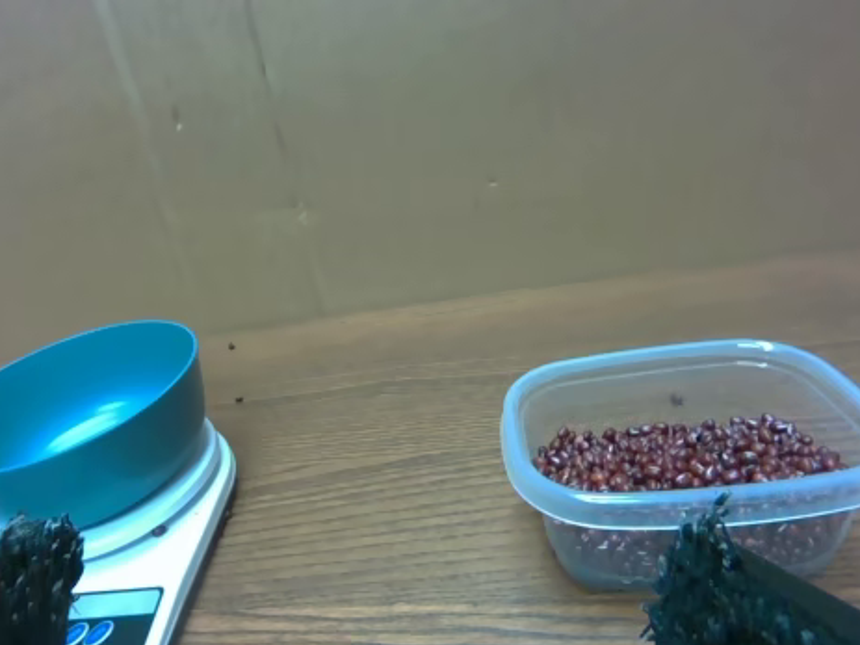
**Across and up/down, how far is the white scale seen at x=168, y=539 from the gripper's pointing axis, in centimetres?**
left 12.1 cm; down 18.2 cm

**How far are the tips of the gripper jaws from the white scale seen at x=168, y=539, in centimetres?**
approx. 29.1 cm

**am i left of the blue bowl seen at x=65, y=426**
no

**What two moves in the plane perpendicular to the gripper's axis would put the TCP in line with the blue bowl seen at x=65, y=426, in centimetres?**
left 22.7 cm; down 17.2 cm

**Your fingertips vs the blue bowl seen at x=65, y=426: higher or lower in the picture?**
lower

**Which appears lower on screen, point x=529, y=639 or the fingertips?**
point x=529, y=639

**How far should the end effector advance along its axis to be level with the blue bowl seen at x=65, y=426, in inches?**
approx. 11.6 in

